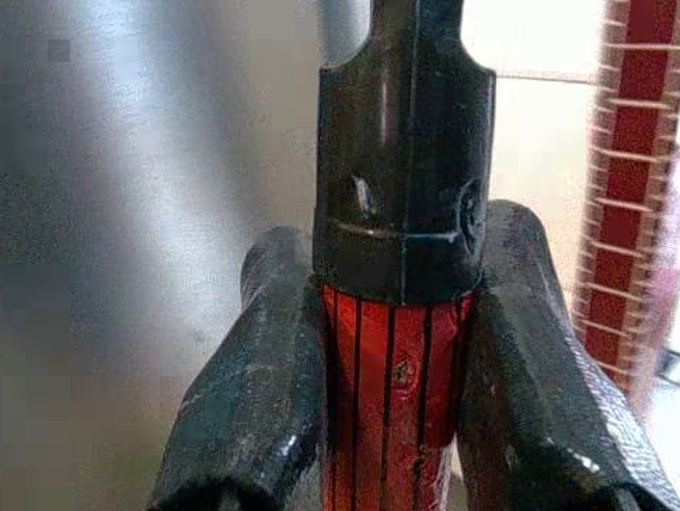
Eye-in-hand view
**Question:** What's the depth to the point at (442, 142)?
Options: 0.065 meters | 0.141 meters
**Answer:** 0.065 meters

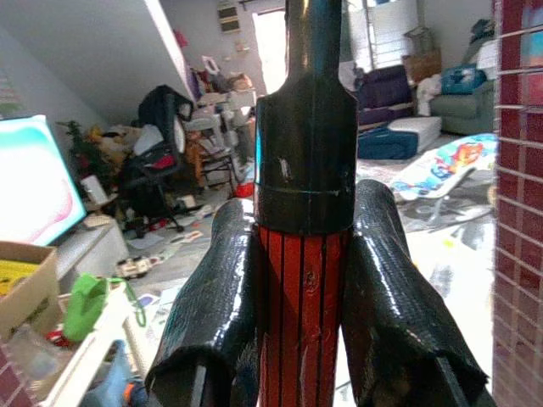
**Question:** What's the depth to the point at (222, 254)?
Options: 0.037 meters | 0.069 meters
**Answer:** 0.069 meters

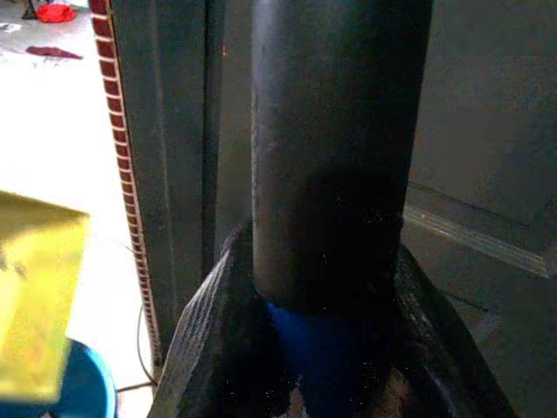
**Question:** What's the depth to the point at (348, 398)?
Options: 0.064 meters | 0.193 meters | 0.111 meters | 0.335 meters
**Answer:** 0.064 meters

